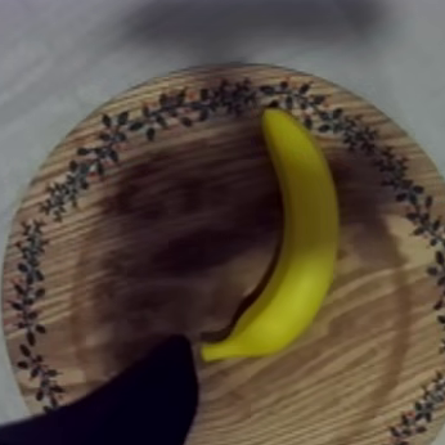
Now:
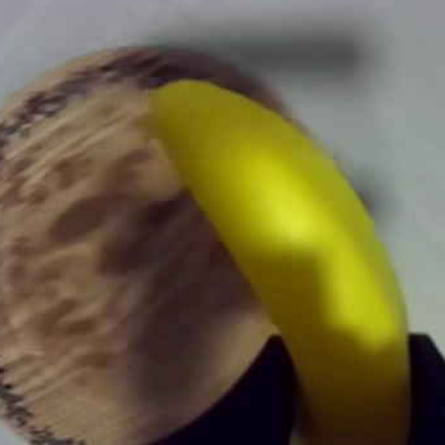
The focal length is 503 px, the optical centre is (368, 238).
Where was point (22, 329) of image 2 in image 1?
[95, 352]
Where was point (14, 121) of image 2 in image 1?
[142, 116]
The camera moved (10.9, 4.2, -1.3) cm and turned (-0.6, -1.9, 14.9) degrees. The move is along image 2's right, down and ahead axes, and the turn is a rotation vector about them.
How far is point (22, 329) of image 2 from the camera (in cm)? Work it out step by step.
Same point in image 1: (95, 352)
Lens distortion: too large to triangulate
Estimated depth ≈ 28.7 cm
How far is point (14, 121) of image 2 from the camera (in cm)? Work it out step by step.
Same point in image 1: (142, 116)
Lens distortion: too large to triangulate
Estimated depth ≈ 27.3 cm
